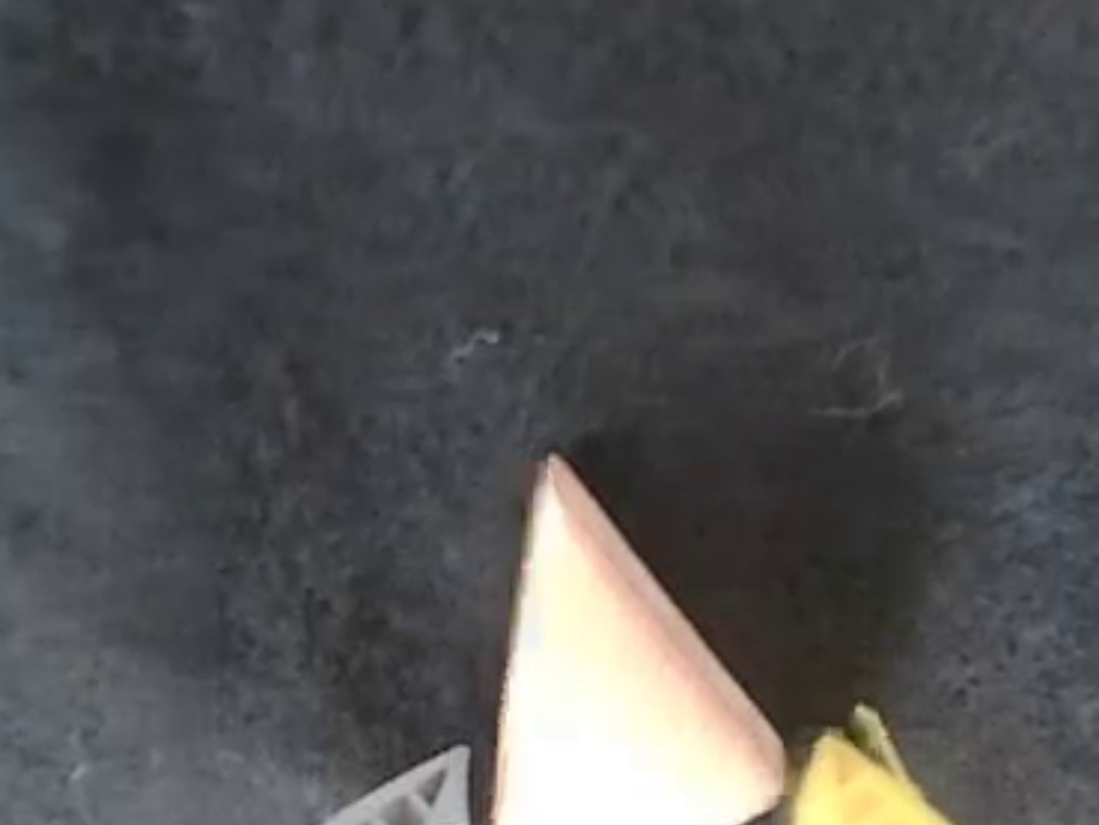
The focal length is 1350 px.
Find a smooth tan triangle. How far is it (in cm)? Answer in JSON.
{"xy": [641, 755], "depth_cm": 11.2}
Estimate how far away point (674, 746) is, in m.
0.111
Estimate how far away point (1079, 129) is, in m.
0.094
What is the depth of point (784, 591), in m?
0.111
